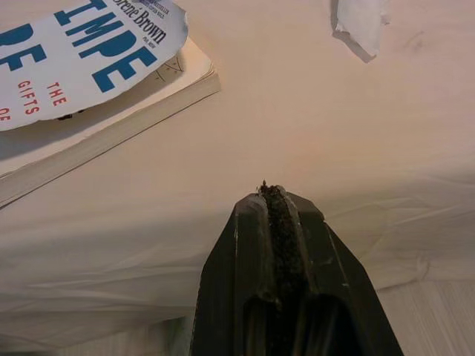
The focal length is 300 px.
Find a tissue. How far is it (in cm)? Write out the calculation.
Position in the image: (361, 18)
Endpoints: (336, 27), (380, 27)
Span in pixels = 380 - 336 = 44 px
Actual span ≈ 2.9 cm
Depth = focal length * actual span / span in pixels = 300 * 2.9 / 44 = 19.8 cm
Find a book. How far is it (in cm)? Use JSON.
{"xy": [81, 44], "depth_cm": 18.7}
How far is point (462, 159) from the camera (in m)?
0.16
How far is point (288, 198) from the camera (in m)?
0.09
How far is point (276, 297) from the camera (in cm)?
6.0
